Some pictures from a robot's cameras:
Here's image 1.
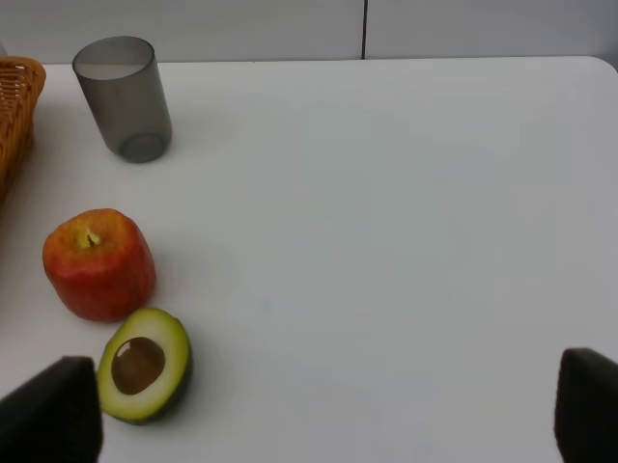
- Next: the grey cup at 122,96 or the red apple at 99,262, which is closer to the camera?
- Pretty sure it's the red apple.
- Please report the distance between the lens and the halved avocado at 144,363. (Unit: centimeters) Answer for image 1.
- About 36.9 centimeters.
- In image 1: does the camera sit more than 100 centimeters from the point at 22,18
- No
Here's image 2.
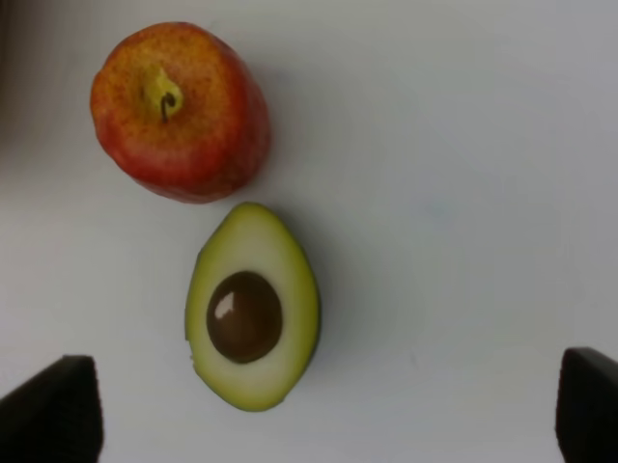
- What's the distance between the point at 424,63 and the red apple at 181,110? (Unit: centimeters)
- 13.7 centimeters or so.
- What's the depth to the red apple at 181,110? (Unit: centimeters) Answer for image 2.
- Around 24.7 centimeters.
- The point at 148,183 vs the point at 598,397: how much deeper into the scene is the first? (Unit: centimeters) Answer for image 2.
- Around 15.4 centimeters, I think.
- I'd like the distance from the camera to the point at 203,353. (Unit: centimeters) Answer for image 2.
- About 26.4 centimeters from the camera.
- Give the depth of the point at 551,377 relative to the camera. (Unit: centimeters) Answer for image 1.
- Its depth is about 40.8 centimeters.
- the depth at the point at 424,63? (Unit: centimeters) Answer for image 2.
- Roughly 31.0 centimeters from the viewpoint.
